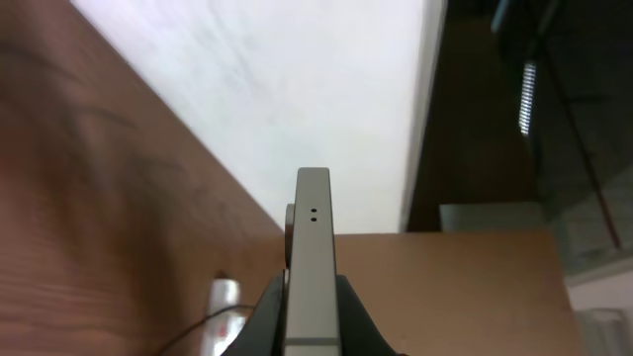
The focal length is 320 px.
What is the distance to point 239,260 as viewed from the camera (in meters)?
0.714

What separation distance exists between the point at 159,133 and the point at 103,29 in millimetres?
145

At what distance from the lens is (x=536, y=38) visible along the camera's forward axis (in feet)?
9.260

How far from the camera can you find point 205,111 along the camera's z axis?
1.605 feet

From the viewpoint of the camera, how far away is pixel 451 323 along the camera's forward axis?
843 millimetres

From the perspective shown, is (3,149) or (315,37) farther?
(315,37)

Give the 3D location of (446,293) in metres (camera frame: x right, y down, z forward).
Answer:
(0.352, 0.316, 0.880)

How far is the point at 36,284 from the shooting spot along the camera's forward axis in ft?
0.931

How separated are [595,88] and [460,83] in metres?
2.532

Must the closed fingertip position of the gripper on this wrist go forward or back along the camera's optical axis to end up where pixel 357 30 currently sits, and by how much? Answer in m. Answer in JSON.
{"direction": "forward", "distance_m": 0.253}

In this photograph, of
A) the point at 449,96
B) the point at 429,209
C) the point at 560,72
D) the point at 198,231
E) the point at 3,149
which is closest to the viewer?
the point at 3,149

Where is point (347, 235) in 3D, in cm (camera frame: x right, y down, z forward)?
(9.2, 18.4, 103.2)

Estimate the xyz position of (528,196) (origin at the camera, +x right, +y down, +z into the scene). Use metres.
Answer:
(0.600, 0.051, 0.911)

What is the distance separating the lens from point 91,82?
0.346m

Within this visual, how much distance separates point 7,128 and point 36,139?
0.077ft

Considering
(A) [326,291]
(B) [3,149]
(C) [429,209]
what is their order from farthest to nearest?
(C) [429,209]
(B) [3,149]
(A) [326,291]

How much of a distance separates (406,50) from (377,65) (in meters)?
0.039

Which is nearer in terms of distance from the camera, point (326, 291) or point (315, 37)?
point (326, 291)

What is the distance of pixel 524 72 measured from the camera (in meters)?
3.110

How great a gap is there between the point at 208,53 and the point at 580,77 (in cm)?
357.4

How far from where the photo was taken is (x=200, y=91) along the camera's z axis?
44.7 cm

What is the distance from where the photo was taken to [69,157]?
319 millimetres

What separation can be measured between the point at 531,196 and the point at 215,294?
0.875 meters

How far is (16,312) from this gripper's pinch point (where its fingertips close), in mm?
318

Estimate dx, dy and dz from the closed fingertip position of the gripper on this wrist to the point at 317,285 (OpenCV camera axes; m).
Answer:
(0.001, -0.009, -0.020)

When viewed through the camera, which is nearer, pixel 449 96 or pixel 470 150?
pixel 470 150

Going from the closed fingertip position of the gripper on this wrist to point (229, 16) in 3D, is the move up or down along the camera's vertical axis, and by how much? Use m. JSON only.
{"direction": "up", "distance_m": 0.205}
